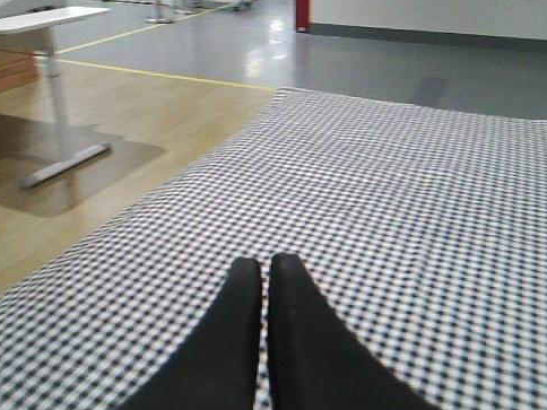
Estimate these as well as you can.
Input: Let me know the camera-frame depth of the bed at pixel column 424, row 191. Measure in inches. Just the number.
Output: 44.8
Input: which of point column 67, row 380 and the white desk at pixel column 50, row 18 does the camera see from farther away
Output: white desk at pixel column 50, row 18
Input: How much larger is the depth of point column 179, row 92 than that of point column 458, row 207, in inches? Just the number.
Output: 98.8
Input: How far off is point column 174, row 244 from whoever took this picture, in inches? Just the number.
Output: 39.9
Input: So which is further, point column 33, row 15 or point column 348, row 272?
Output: point column 33, row 15
